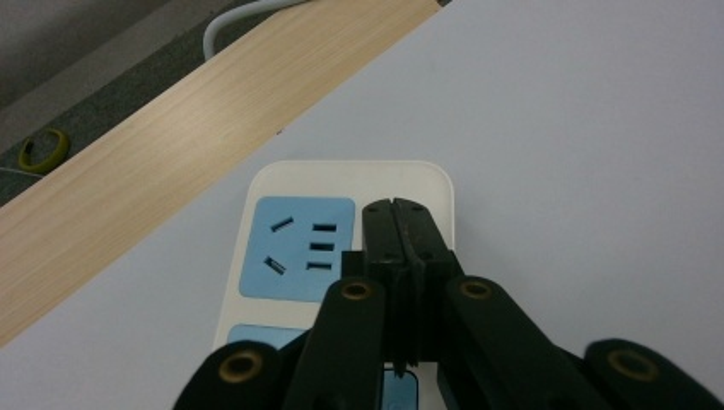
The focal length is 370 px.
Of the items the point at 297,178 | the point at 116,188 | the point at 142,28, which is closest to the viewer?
the point at 297,178

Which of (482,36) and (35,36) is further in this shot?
(35,36)

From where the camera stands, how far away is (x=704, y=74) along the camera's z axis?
0.544 feet

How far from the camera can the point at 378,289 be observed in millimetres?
73

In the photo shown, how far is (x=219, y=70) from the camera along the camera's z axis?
0.235 m

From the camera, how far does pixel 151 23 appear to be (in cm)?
137.1

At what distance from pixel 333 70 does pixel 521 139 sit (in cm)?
11.6

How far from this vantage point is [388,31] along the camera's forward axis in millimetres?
228

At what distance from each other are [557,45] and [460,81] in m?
0.054

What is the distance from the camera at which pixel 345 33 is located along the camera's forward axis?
0.764 feet

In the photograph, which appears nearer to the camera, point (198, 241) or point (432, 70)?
point (198, 241)

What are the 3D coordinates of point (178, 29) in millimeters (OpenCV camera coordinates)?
(-666, -636, 1333)

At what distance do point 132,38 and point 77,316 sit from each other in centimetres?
154.6

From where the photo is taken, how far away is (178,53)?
4.176 feet

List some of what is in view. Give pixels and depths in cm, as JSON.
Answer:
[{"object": "power strip", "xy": [342, 183], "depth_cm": 12.6}]

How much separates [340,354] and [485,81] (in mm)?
162

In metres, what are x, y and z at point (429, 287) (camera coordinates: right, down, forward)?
(0.014, 0.017, 0.077)

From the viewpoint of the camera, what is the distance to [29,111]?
126.1cm
